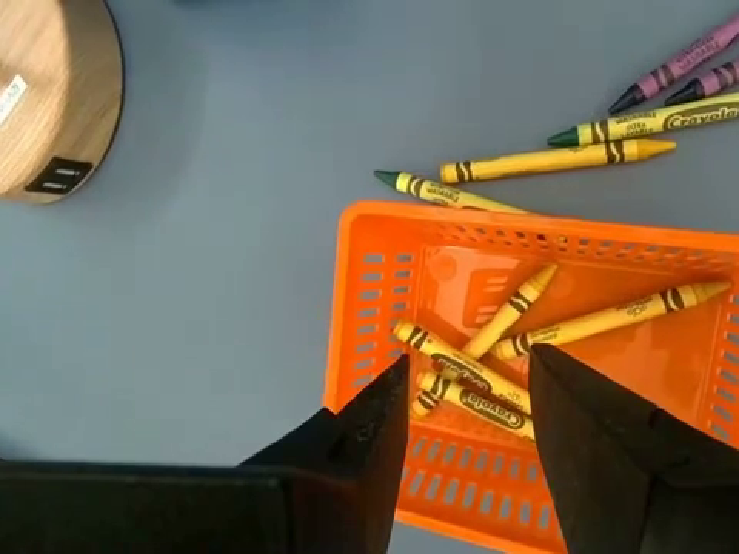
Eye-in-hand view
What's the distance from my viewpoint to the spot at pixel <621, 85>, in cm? 19.1 centimeters
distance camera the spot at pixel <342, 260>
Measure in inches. 7.2 inches
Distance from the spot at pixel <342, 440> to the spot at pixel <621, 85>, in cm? 19.1 centimeters
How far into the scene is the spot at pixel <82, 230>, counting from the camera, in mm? 307 millimeters
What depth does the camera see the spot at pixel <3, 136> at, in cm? 27.7 centimeters
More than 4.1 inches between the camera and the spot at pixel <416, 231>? Yes
